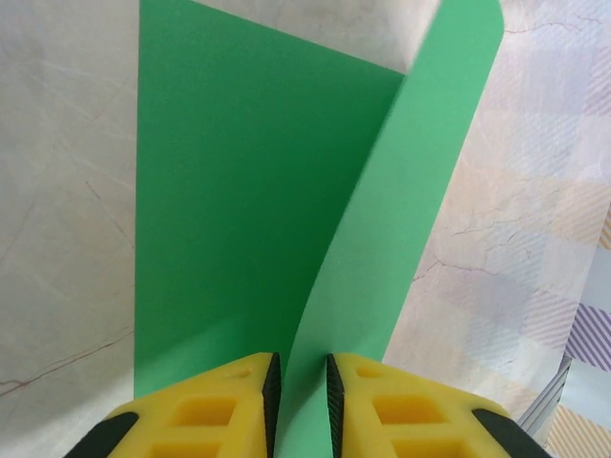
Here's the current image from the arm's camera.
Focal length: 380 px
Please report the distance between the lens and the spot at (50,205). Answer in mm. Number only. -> 73
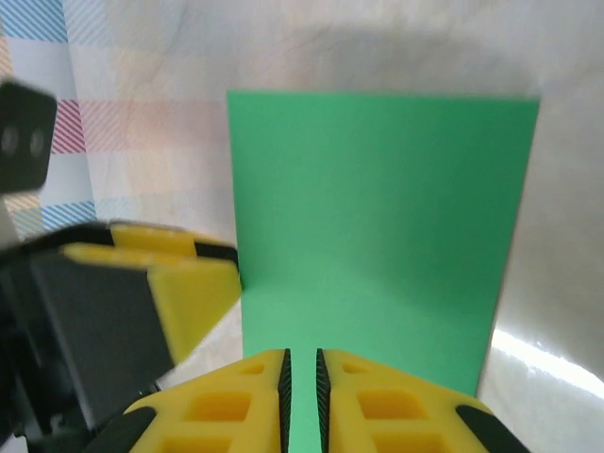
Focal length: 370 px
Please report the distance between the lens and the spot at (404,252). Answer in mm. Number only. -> 115
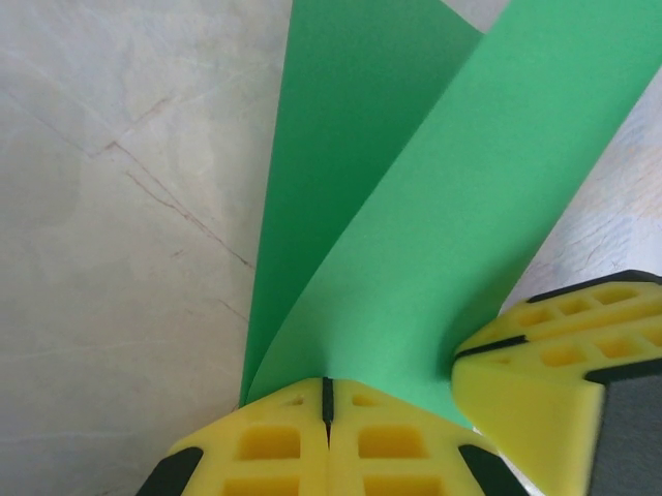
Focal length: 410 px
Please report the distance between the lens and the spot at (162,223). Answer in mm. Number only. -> 66
